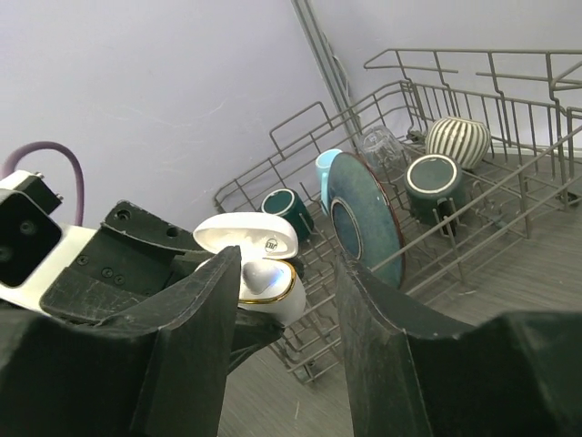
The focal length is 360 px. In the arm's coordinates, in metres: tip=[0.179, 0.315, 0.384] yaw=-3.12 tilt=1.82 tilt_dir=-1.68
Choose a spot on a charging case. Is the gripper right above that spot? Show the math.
Charging case: pixel (271, 287)
Where the gripper would land: (293, 272)
Offset right in the picture: about -0.010 m
Offset up in the picture: about -0.005 m
Picture right, in the arm's axes = (cos(yaw), sin(yaw)) = (cos(-3.12), sin(-3.12)) = (-1.000, -0.022)
Picture up, in the arm's axes = (-sin(yaw), cos(yaw)) = (0.022, -1.000)
Move = offset right * picture right + offset up * picture up = -0.010 * (-1.000, -0.022) + (-0.005) * (0.022, -1.000) = (0.010, 0.005) m
Target = tip + move = (0.179, 0.315) + (0.010, 0.005) = (0.189, 0.320) m
Distance to move = sqrt(0.010^2 + 0.005^2) = 0.011 m
Lined up (within 0.02 m)? 0.011 < 0.02, so yes
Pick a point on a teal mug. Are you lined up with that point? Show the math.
Teal mug: pixel (433, 181)
Where the gripper would land: (293, 272)
Offset right in the picture: about 0.120 m
Offset up in the picture: about 0.350 m
Picture right, in the arm's axes = (cos(yaw), sin(yaw)) = (cos(-3.12), sin(-3.12)) = (-1.000, -0.022)
Picture up, in the arm's axes = (-sin(yaw), cos(yaw)) = (0.022, -1.000)
Move = offset right * picture right + offset up * picture up = 0.120 * (-1.000, -0.022) + 0.350 * (0.022, -1.000) = (-0.112, -0.353) m
Target = tip + move = (0.179, 0.315) + (-0.112, -0.353) = (0.067, -0.038) m
Distance to move = sqrt((-0.112)^2 + (-0.353)^2) = 0.370 m
Lined up (within 0.02 m)? 0.370 >= 0.02, so no
